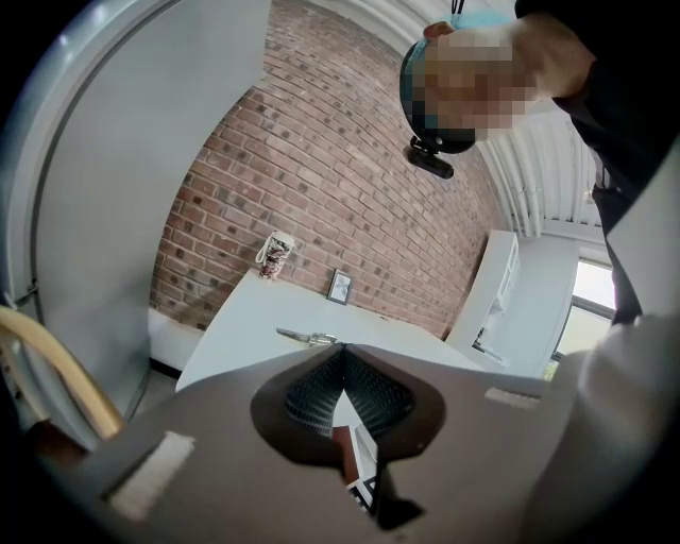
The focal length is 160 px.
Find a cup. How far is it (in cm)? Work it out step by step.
Location: (277, 248)
Edges: (261, 248), (284, 260)
Size in pixels = sqrt((284 - 261)^2 + (260 - 248)^2) = 26 px
True size ≈ 9.1 cm
Distance = focal length * true size / size in pixels = 160 * 9.1 / 26 = 56.0 cm
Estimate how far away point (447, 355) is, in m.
0.674
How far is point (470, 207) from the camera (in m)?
1.094
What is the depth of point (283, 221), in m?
0.621
